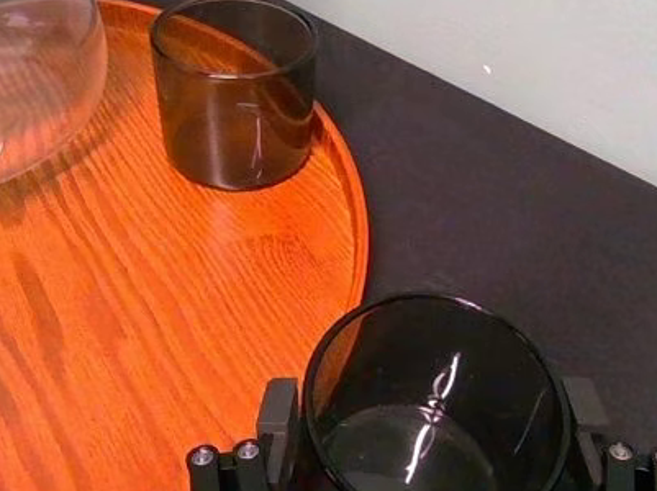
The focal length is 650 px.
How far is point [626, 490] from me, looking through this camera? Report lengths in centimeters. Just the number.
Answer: 14.2
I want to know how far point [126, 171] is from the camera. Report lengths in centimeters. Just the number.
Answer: 28.7
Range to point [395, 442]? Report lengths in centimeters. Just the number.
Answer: 19.4
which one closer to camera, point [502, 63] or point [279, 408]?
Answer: point [279, 408]
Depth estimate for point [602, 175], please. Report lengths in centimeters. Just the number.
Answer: 31.0
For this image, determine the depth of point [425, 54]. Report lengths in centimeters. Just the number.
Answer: 37.2
